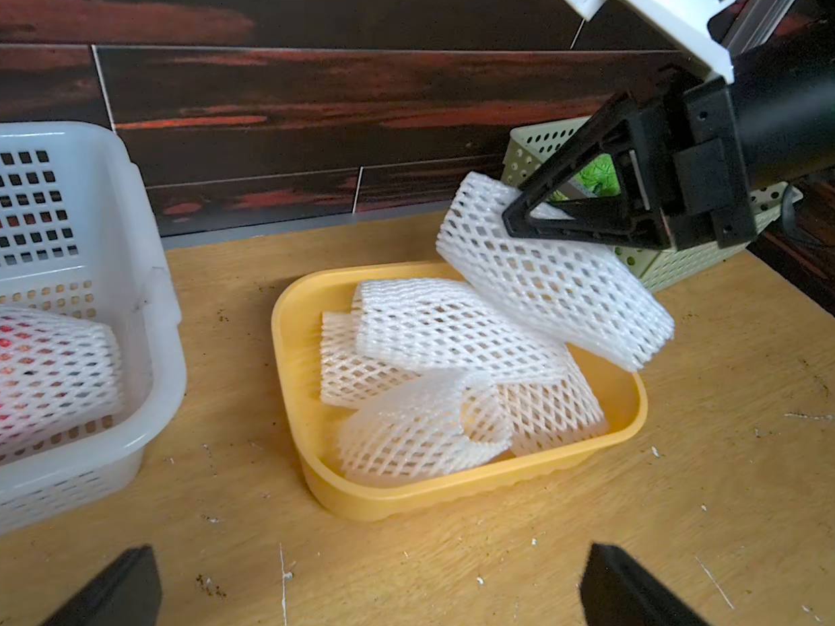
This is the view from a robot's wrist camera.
Q: lateral offset of the white perforated plastic basket at (157,324) from the end effector's fingertips. (Unit: m) Number only. Use signs: + is right.
Answer:
-0.104
how far ahead of the gripper tips is the white perforated plastic basket at (157,324) along its axis
(Unit: m) Number only.
Answer:
0.140
